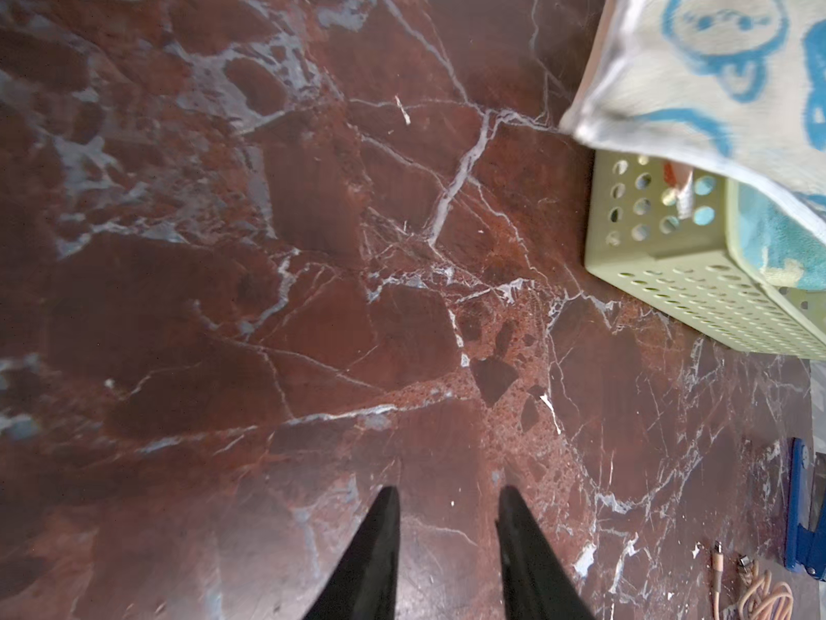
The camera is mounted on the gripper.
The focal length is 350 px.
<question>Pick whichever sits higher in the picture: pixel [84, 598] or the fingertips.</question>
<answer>In the picture, the fingertips appear higher than pixel [84, 598].</answer>
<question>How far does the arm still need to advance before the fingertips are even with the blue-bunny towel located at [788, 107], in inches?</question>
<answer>Estimated 4.2 in.</answer>
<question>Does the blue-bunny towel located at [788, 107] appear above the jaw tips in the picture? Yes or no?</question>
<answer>Yes.</answer>
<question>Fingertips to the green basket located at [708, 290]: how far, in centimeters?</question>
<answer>The gap is 20.0 cm.</answer>
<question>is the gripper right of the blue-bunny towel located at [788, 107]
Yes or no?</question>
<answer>No.</answer>
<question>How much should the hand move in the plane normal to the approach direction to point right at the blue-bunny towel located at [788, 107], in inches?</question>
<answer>Shift 5.8 in right and 3.7 in up.</answer>
